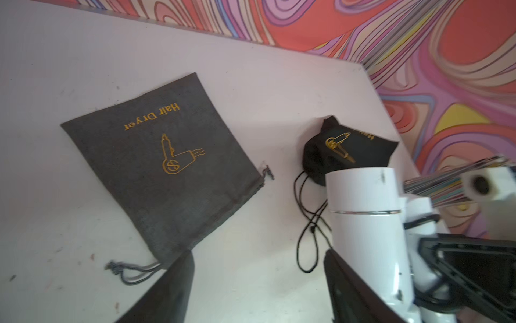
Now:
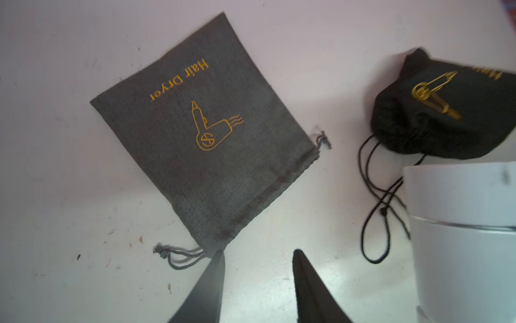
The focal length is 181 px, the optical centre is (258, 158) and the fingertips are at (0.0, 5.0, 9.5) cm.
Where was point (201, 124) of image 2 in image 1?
[168, 152]
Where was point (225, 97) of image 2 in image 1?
[191, 133]
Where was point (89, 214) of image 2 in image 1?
[37, 231]
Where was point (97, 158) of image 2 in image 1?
[59, 176]
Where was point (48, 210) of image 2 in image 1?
out of view
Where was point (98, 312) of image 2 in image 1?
out of view
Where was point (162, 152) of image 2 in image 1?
[130, 172]
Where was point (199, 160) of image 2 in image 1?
[164, 181]
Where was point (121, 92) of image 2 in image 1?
[95, 120]
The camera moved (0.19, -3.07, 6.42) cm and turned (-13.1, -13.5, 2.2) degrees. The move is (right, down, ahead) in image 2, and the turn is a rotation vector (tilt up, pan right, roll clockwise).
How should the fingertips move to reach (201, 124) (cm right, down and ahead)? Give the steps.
In image 1: (168, 152)
Lens distortion: small
Corrected for the turn = (168, 152) rotated by (13.1, 13.5, -2.2) degrees = (214, 114)
Parallax in x = 214 - 201 = 13 px
Pixels from centre = 214 - 258 = -44 px
Depth = (focal length * move right - pixels from centre * move ahead) / parallax = (181 * 0.19 - (-44) * 6.42) / 13 = (34.39 - (-282.48)) / 13 = 316.87 / 13 = 24.4 cm
Right of the camera ≈ -7.7 cm
Down from the camera ≈ -4.3 cm
From the fingertips = (right, down, depth) - fingertips = (-7.7, -4.3, 24.4) - (0.0, 5.0, 9.5) = (-7.7, -9.3, 14.9) cm
Would the fingertips close on that exact spot? no
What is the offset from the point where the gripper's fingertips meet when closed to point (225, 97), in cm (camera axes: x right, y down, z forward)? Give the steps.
In image 1: (191, 133)
Lens distortion: small
Corrected for the turn = (191, 133) rotated by (13.1, 13.5, -2.2) degrees = (232, 93)
Parallax in x = 232 - 225 = 7 px, too small to triangulate
Depth by eye ≈ 26.6 cm
Right of the camera ≈ -4.9 cm
Down from the camera ≈ -8.5 cm
From the fingertips = (right, down, depth) - fingertips = (-4.9, -8.5, 26.6) - (0.0, 5.0, 9.5) = (-4.9, -13.5, 17.1) cm
Would the fingertips close on that exact spot? no
